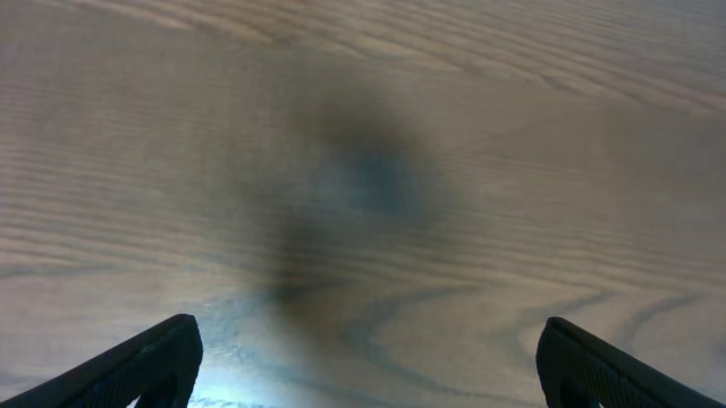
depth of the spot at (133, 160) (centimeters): 24
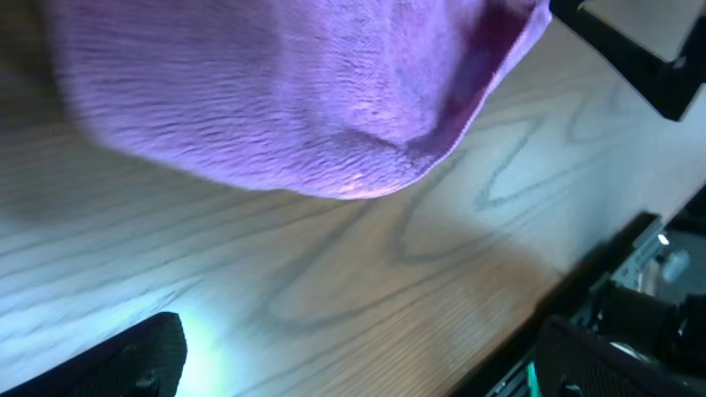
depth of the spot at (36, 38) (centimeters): 13
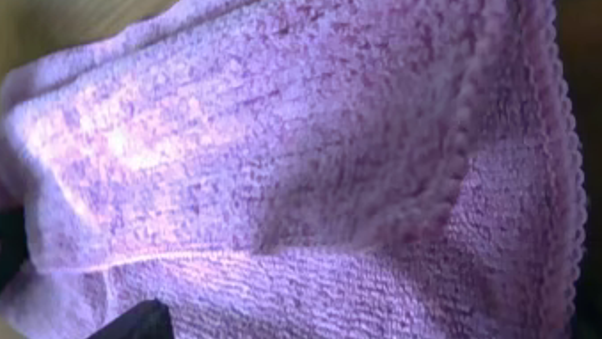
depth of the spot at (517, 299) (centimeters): 9
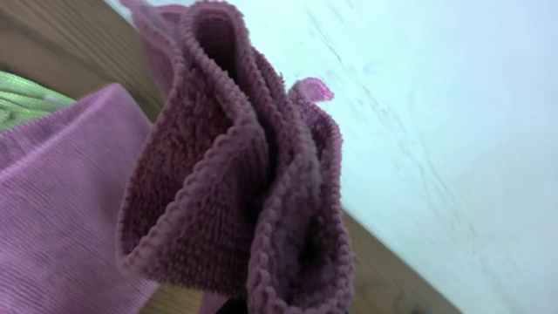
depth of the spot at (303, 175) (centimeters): 7
